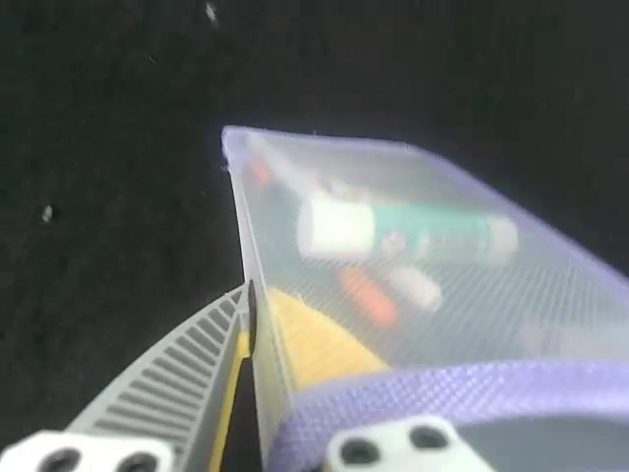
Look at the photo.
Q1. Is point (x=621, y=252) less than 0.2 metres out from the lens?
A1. no

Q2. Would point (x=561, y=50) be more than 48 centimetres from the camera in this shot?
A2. no

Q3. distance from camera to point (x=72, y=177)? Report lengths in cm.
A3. Roughly 22.8 centimetres.

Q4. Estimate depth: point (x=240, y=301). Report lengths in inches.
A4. 5.3 inches, roughly.

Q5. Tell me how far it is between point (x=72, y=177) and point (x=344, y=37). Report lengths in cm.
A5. It's about 15.6 centimetres.

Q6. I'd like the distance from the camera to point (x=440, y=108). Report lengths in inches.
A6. 9.7 inches from the camera.

